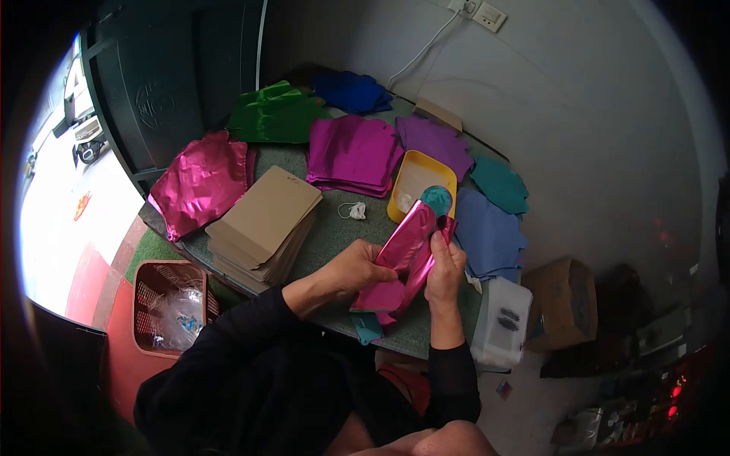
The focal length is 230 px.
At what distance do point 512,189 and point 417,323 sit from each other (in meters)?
0.551

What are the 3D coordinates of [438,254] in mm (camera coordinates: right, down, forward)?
(85, 33, 326)

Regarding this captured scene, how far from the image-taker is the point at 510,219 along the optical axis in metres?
0.579

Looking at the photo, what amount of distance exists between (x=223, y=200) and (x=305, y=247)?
7.22 inches

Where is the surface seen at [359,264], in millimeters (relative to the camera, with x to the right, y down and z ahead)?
(-25, 44, 308)

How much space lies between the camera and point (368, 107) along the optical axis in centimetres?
63.4

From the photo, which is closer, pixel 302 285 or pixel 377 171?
pixel 302 285

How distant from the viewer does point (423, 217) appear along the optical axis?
0.330 m

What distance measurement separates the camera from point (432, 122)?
0.707 meters

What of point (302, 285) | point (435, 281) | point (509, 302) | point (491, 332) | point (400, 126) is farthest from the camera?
point (400, 126)

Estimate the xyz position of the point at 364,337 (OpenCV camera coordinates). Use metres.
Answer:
(-0.023, 0.178, 0.365)

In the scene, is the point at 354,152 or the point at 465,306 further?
the point at 354,152

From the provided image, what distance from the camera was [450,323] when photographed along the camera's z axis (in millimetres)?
328

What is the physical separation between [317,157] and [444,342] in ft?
1.416

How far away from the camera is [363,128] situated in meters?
0.553

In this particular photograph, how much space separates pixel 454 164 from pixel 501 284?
352 millimetres

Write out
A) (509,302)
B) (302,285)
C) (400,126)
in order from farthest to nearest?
(400,126)
(509,302)
(302,285)

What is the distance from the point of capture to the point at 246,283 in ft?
1.054

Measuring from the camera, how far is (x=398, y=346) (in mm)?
374

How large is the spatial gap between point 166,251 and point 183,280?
1.033 ft

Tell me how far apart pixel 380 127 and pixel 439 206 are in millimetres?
343

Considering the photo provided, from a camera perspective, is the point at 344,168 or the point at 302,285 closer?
the point at 302,285

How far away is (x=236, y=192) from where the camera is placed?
1.230 ft
